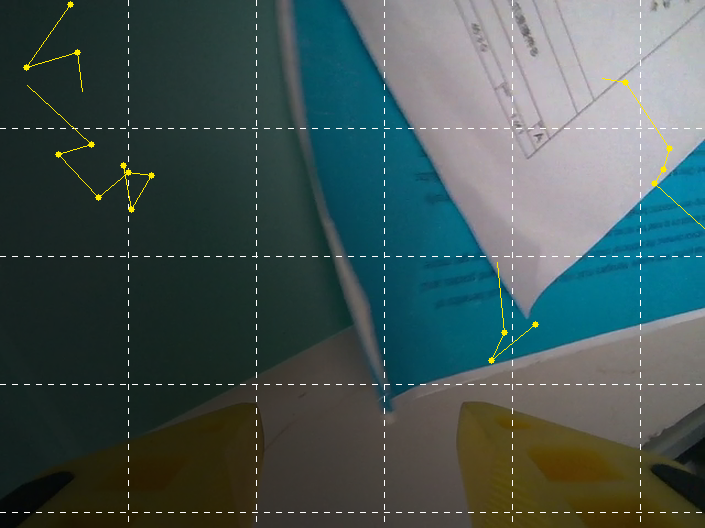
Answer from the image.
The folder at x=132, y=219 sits 4 inches from the camera.
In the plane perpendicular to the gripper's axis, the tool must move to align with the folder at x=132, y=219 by 2 inches left and 1 inch up.
